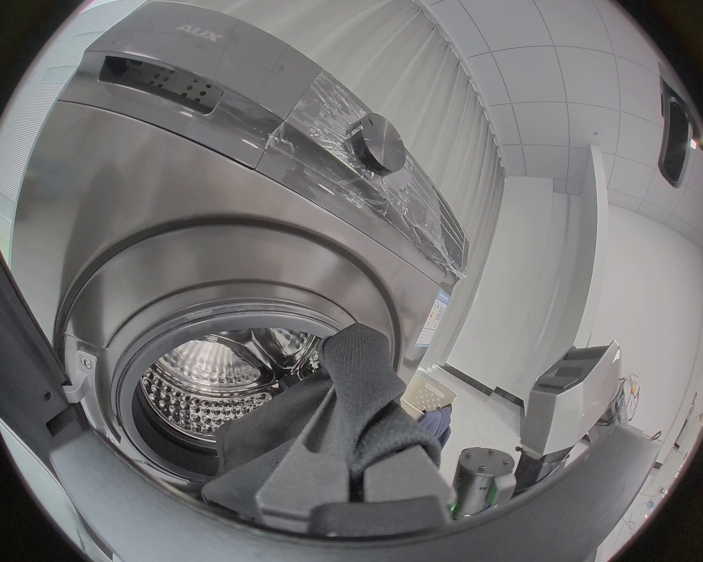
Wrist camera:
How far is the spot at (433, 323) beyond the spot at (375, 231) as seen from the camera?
About 0.146 metres.
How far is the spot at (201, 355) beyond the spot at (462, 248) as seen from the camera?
About 0.056 metres.
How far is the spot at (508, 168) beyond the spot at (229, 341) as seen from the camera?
About 1.479 metres.
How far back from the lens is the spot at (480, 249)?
Looks like 1.797 metres.
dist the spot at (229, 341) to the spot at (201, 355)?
About 0.087 metres apart.
